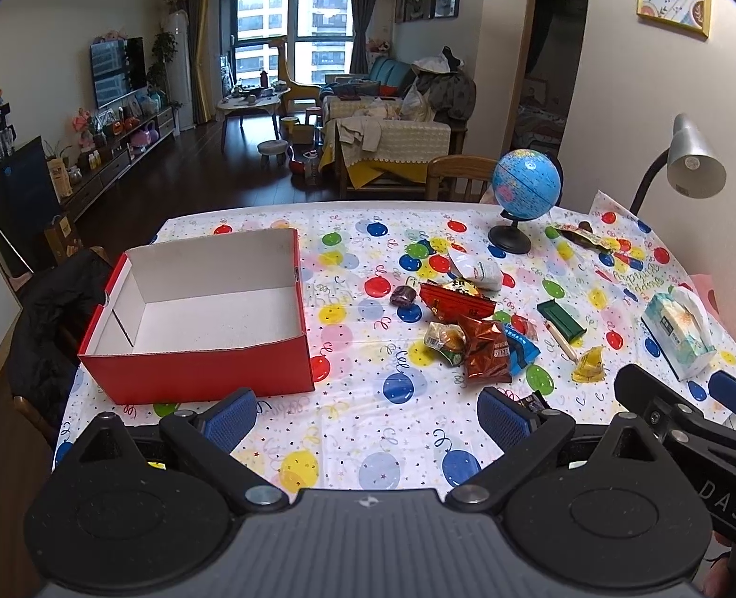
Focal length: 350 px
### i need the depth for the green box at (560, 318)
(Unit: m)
0.53

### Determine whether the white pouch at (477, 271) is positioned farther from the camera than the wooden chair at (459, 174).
no

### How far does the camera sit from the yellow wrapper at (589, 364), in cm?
44

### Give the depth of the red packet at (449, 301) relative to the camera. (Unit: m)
0.48

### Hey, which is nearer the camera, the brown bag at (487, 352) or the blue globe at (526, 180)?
brown bag

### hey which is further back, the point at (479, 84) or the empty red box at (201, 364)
point at (479, 84)

